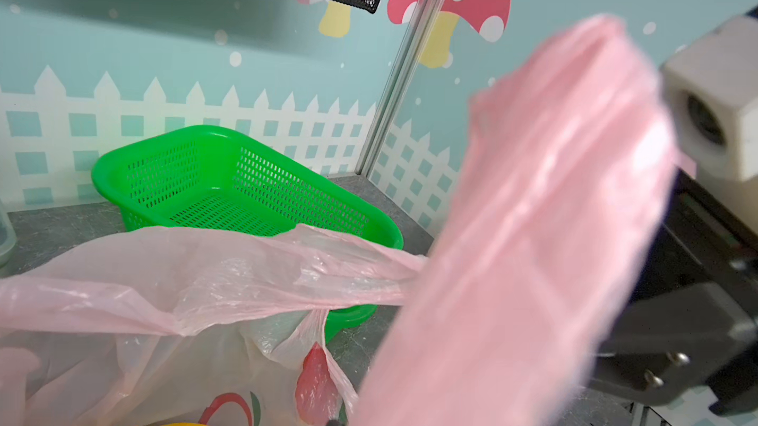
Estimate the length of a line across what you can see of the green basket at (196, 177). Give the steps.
True size ≈ 34.0 cm
Opposite edges: (92, 172), (345, 190)
Size in the image = sqrt((345 - 92)^2 + (190 - 172)^2) = 254 px
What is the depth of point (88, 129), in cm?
49.1
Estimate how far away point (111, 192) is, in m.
0.397
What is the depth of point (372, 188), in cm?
88.1
